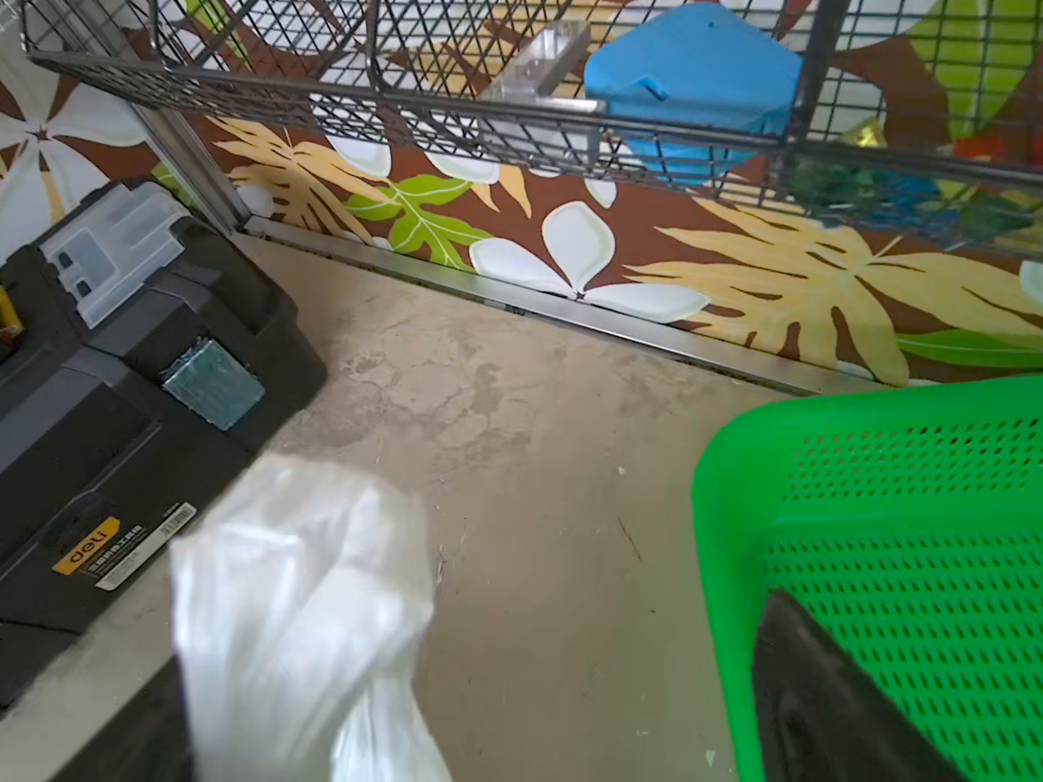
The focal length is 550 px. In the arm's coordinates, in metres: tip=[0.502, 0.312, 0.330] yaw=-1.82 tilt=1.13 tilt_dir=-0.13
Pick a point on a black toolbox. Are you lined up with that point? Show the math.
Black toolbox: pixel (35, 415)
Where the gripper would land if lowered straight down: (582, 741)
Offset right in the picture ≈ -0.316 m
Offset up in the picture ≈ 0.155 m
Picture right, in the arm's axes = (cos(yaw), sin(yaw)) = (cos(-1.82), sin(-1.82)) = (-0.247, -0.969)
Picture up, in the arm's axes = (-sin(yaw), cos(yaw)) = (0.969, -0.247)
Move = offset right × picture right + offset up × picture up = -0.316 × (-0.247, -0.969) + 0.155 × (0.969, -0.247) = (0.228, 0.268) m
Goal = tip + move = (0.502, 0.312) + (0.228, 0.268) = (0.730, 0.580) m
Length of the move = √(0.228² + 0.268²) = 0.352 m
Lined up (within 0.02 m)? 0.352 ≥ 0.02, so no
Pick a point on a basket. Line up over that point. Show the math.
Basket: pixel (1000, 531)
Where the gripper would land if lowered straight down: (582, 741)
Offset right in the picture ≈ 0.264 m
Offset up in the picture ≈ 0.097 m
Picture right, in the arm's axes = (cos(yaw), sin(yaw)) = (cos(-1.82), sin(-1.82)) = (-0.247, -0.969)
Picture up, in the arm's axes = (-sin(yaw), cos(yaw)) = (0.969, -0.247)
Move = offset right × picture right + offset up × picture up = 0.264 × (-0.247, -0.969) + 0.097 × (0.969, -0.247) = (0.029, -0.280) m
Goal = tip + move = (0.502, 0.312) + (0.029, -0.280) = (0.531, 0.032) m
Length of the move = √(0.029² + (-0.280)²) = 0.281 m
Already lined up (within 0.02 m)? 0.281 ≥ 0.02, so no
